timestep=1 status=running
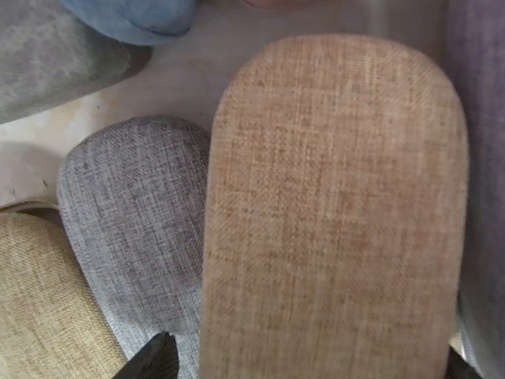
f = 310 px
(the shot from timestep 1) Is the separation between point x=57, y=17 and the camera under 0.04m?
nope
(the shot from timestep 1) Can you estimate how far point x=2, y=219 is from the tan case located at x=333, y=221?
approximately 0.115m
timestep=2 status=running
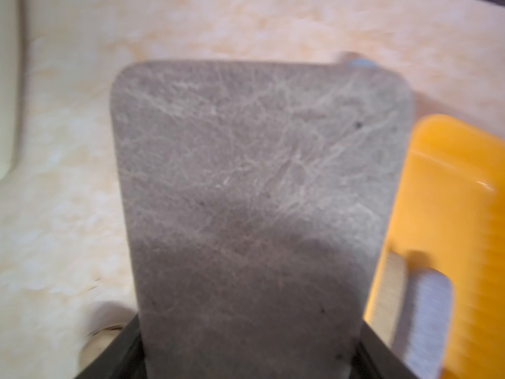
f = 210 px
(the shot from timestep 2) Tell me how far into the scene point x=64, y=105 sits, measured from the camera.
approximately 0.240m
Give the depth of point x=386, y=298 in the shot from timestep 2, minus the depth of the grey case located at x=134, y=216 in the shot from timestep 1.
0.193m
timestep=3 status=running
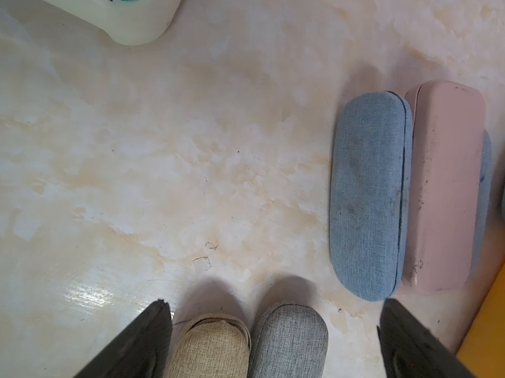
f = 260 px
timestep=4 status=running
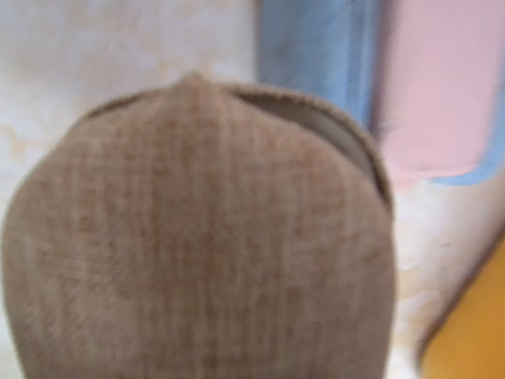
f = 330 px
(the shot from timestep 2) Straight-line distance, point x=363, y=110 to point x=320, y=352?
approximately 0.068m
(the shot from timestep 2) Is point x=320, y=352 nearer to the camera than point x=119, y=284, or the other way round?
point x=320, y=352
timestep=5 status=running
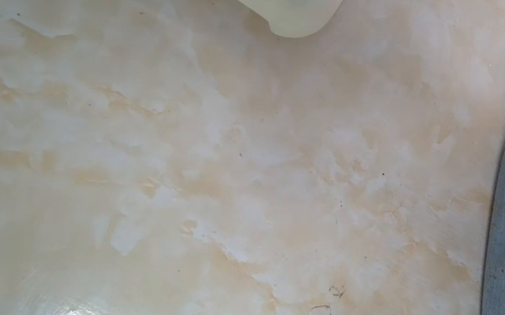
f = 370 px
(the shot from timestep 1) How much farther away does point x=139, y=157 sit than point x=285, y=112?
approximately 0.030m
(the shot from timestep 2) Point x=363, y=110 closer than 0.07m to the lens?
yep
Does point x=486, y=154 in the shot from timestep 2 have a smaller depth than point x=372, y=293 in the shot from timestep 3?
nope
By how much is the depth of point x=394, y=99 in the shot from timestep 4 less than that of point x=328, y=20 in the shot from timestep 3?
0.037m
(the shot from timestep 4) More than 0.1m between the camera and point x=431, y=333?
yep
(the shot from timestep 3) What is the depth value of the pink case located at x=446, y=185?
approximately 0.193m
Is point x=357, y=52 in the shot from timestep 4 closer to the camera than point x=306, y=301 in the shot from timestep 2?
nope
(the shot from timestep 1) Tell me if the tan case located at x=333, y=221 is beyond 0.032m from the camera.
yep
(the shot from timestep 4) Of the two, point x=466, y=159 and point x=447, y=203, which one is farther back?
point x=447, y=203
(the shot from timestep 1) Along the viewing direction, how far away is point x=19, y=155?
approximately 0.141m
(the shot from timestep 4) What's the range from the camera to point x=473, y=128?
approximately 0.202m
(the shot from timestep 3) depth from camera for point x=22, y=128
approximately 0.172m
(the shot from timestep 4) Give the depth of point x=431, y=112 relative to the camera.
approximately 0.189m
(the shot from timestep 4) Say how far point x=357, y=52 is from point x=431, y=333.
approximately 0.242m
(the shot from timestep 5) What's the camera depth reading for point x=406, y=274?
approximately 0.227m
